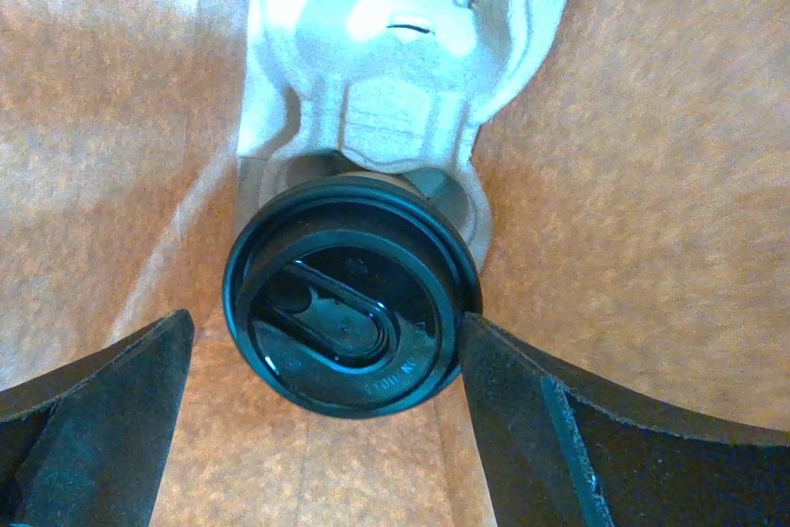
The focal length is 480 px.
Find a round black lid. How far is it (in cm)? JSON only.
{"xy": [353, 300], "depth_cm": 14.9}
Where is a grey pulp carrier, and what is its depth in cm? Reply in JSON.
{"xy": [402, 75], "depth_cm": 22.5}
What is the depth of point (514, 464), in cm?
10.6
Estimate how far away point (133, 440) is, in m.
0.106
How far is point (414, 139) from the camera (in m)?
0.239
